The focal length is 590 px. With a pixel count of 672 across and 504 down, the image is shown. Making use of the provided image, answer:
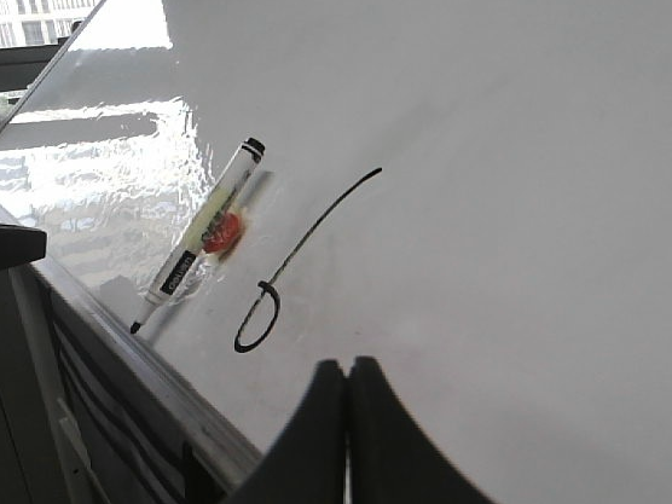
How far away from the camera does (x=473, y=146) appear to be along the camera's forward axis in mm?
299

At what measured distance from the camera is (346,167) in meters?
0.348

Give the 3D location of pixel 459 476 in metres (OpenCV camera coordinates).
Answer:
(0.015, 0.027, 0.072)

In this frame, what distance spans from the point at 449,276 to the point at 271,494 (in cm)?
20.5

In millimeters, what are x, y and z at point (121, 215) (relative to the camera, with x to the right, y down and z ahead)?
(-176, -30, 492)

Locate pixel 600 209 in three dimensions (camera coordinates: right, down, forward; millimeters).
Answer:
(108, -17, 241)

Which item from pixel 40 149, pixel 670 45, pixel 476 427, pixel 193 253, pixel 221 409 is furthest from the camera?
pixel 40 149

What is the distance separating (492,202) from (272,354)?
133 millimetres

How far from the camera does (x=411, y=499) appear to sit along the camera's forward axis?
2.67 inches

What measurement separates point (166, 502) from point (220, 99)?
0.322 m

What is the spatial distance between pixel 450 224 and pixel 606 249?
73 mm

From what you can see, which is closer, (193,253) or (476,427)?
(476,427)

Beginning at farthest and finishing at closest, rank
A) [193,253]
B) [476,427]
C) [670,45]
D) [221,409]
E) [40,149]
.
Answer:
[40,149]
[193,253]
[221,409]
[670,45]
[476,427]

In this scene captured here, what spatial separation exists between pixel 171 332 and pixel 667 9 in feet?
1.033

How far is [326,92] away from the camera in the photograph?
403 millimetres

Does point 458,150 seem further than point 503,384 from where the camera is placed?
Yes

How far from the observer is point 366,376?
0.335 feet

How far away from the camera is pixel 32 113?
81.9 centimetres

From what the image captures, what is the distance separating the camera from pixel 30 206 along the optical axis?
2.074ft

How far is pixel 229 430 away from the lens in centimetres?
29.1

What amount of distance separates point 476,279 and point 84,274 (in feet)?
1.121

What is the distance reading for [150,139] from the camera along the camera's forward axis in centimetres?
53.6

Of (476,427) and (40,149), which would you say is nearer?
(476,427)
